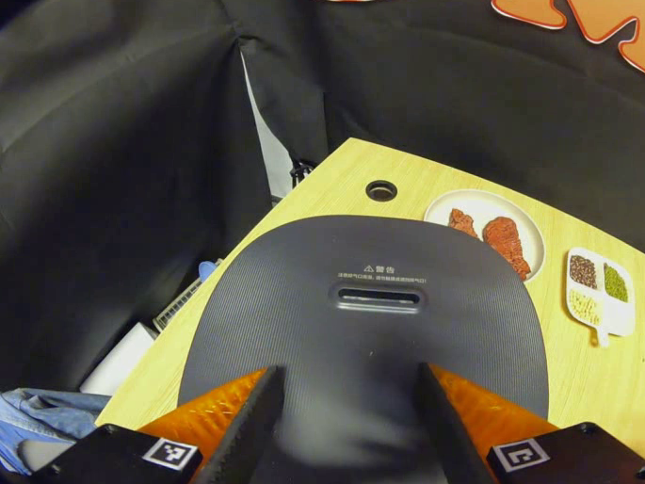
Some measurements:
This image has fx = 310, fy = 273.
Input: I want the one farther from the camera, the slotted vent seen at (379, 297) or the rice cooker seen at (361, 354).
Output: the slotted vent
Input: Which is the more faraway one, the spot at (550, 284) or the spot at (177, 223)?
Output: the spot at (177, 223)
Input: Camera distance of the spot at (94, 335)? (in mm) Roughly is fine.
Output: 645 mm
